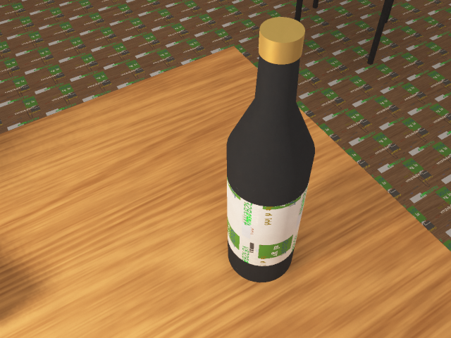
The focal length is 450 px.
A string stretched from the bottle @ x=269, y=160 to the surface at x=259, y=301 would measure 0.205 m.
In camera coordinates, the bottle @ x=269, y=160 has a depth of 0.353 m.
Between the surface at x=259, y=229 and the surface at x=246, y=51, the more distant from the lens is the surface at x=246, y=51.
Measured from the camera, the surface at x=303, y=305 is 0.487 m away.
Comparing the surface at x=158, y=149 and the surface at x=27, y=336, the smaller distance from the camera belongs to the surface at x=27, y=336.
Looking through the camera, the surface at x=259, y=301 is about 0.491 m away.
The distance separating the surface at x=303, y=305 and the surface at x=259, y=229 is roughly 0.127 m.
